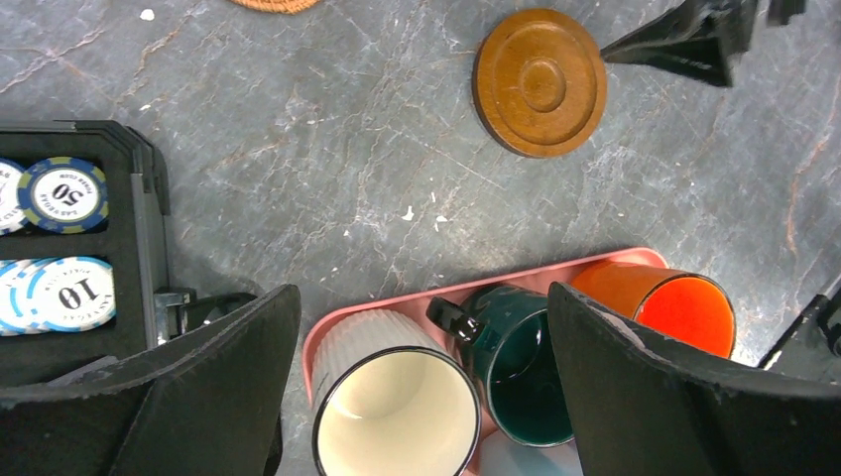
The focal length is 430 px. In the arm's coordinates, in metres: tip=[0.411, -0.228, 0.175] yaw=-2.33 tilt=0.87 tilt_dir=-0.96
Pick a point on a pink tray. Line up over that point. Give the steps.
Pink tray: pixel (536, 278)
Spot straight below the gripper: (370, 257)
Gap right in the image ≈ 0.131 m
Gap up in the image ≈ -0.019 m
Image right, in the arm's axes = (cos(yaw), sin(yaw)) = (cos(-2.33), sin(-2.33)) = (-0.688, -0.725)
Image up, in the arm's axes = (-sin(yaw), cos(yaw)) = (0.725, -0.688)
Move = gap right × image right + gap up × image up = 0.131 × (-0.688, -0.725) + (-0.019) × (0.725, -0.688) = (-0.104, -0.082) m
Target = tip + move = (0.411, -0.228) + (-0.104, -0.082) = (0.307, -0.310) m
Distance to move = √((-0.104)² + (-0.082)²) = 0.132 m
Lined up to begin with (within 0.02 m)? 0.132 ≥ 0.02, so no
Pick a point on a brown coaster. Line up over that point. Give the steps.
Brown coaster: pixel (539, 73)
Spot straight below the gripper: (370, 257)
Gap right in the image ≈ 0.127 m
Gap up in the image ≈ 0.137 m
Image right, in the arm's axes = (cos(yaw), sin(yaw)) = (cos(-2.33), sin(-2.33)) = (-0.688, -0.725)
Image up, in the arm's axes = (-sin(yaw), cos(yaw)) = (0.725, -0.688)
Move = gap right × image right + gap up × image up = 0.127 × (-0.688, -0.725) + 0.137 × (0.725, -0.688) = (0.012, -0.186) m
Target = tip + move = (0.411, -0.228) + (0.012, -0.186) = (0.423, -0.414) m
Distance to move = √(0.012² + (-0.186)²) = 0.186 m
Lined up to begin with (within 0.02 m)? 0.186 ≥ 0.02, so no
